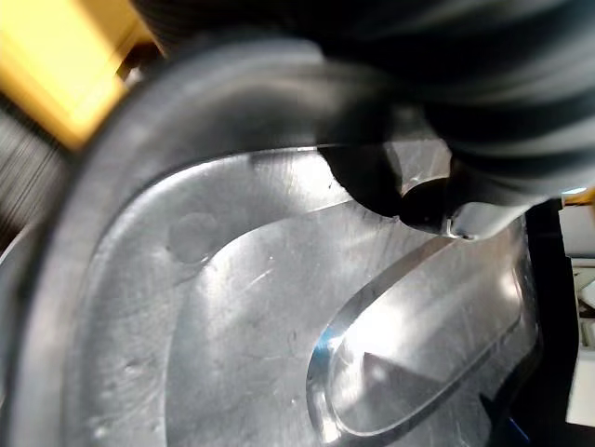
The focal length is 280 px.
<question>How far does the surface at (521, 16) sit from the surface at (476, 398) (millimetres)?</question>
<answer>155 mm</answer>
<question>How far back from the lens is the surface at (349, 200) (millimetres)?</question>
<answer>87 mm</answer>
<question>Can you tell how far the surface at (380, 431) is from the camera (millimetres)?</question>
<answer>106 mm</answer>
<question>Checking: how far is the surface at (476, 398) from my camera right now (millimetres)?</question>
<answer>134 mm</answer>
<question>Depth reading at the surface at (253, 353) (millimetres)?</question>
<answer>72 mm</answer>
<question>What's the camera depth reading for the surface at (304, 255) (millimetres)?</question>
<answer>82 mm</answer>
